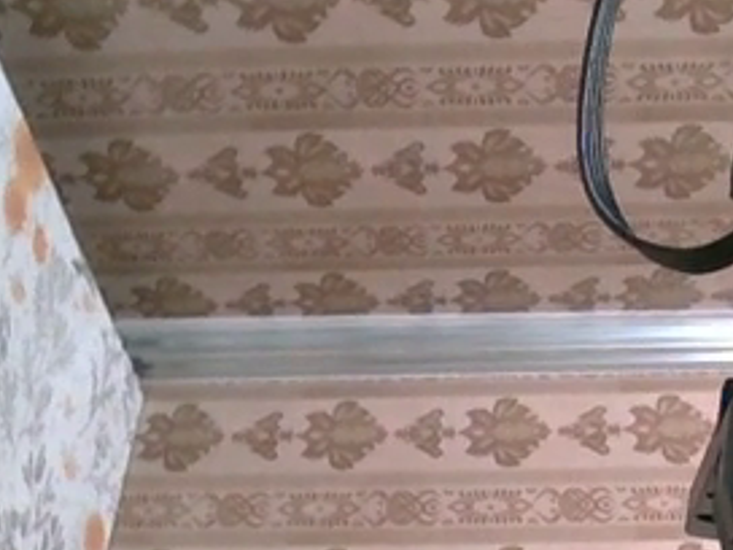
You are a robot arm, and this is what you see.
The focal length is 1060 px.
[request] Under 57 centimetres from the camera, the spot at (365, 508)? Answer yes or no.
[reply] No.
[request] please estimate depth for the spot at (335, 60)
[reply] 73.0 centimetres.
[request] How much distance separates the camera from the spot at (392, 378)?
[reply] 90.9 centimetres.
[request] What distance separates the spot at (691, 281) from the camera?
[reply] 85.1 centimetres.
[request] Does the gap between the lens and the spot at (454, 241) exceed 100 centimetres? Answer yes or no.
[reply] No.
